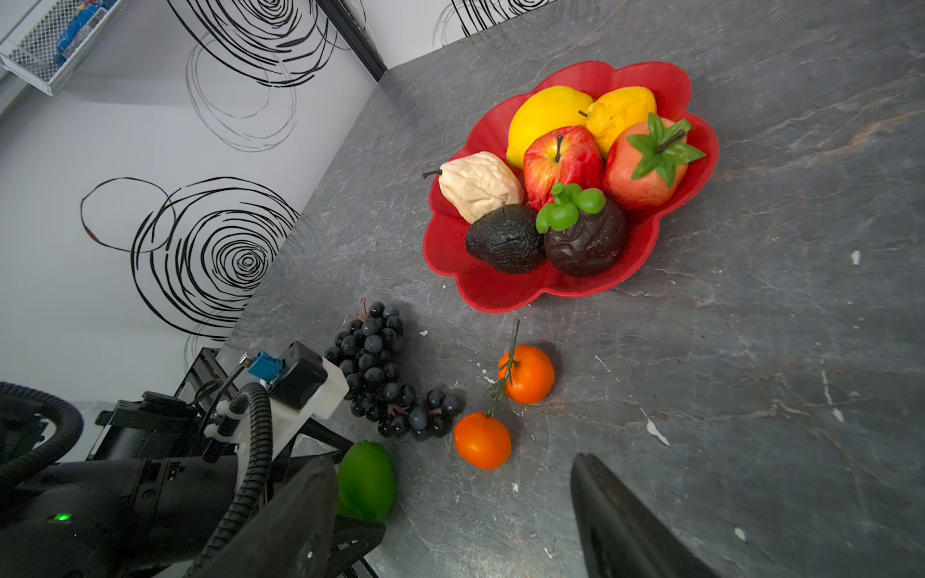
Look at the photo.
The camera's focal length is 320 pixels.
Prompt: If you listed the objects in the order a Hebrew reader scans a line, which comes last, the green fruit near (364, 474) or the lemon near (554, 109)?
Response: The green fruit

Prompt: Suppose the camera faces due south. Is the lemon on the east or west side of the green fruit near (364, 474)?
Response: West

